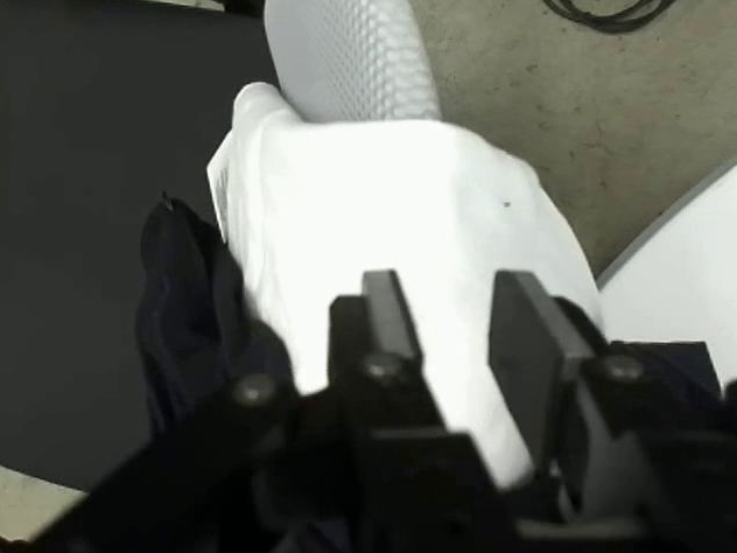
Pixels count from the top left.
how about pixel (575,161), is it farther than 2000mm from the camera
no

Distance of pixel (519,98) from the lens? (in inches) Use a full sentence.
The z-distance from the camera to pixel (519,98) is 48.7in.

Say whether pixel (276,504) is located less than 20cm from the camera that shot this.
yes

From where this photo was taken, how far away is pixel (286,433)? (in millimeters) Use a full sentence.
The estimated depth of pixel (286,433) from the camera is 114mm.

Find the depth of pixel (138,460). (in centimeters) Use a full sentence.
The estimated depth of pixel (138,460) from the camera is 10.4cm.

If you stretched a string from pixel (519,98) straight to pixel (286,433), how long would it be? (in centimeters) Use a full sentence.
Pixel (519,98) and pixel (286,433) sit about 117.6cm from each other.

